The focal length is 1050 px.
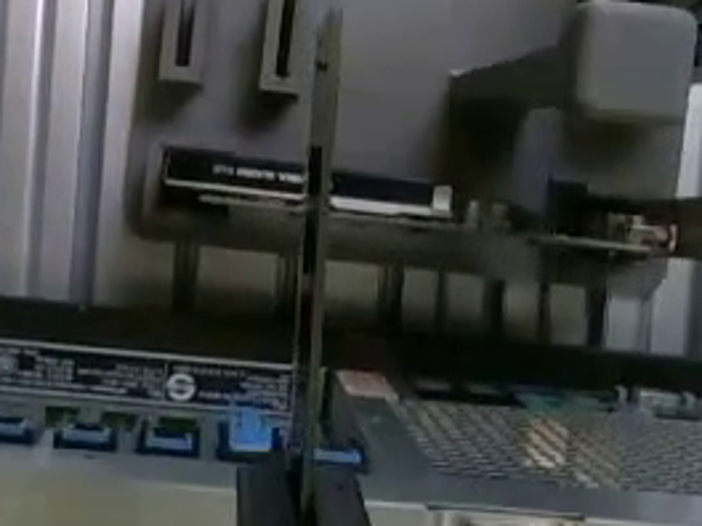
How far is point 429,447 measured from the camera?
296 mm

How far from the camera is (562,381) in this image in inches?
15.96

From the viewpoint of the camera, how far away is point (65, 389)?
380mm

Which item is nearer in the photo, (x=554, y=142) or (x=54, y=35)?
(x=54, y=35)

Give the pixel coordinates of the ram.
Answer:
(315, 221)

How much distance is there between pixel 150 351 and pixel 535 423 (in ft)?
0.454

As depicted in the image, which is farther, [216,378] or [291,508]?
[216,378]

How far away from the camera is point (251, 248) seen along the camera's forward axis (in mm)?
396

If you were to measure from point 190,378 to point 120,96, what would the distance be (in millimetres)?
109

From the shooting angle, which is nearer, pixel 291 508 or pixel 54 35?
pixel 291 508

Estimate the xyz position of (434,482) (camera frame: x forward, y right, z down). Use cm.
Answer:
(26.3, 2.0, 5.3)

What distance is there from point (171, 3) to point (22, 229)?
0.103 m

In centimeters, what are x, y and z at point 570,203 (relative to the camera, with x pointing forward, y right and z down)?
(39.4, 7.9, -2.2)

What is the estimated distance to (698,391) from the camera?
1.347 ft

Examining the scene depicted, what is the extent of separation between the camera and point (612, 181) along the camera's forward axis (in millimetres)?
410

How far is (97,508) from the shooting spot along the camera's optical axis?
0.752 ft

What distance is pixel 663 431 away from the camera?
0.348 meters

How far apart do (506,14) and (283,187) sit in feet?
0.428
